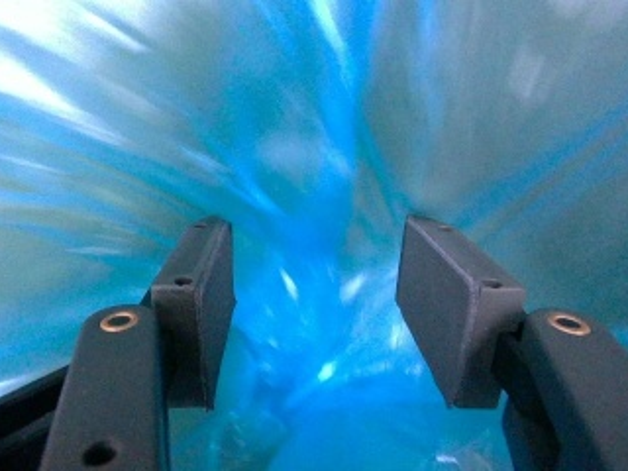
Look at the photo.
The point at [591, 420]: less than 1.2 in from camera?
Nope.
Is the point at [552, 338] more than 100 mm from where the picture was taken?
Nope.
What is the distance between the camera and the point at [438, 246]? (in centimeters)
9.5 cm from the camera.
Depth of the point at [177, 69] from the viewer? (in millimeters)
The camera is 116 mm from the point at [177, 69].
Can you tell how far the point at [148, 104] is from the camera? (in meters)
0.121 m.
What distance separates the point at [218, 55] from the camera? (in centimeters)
That's 11.5 cm.
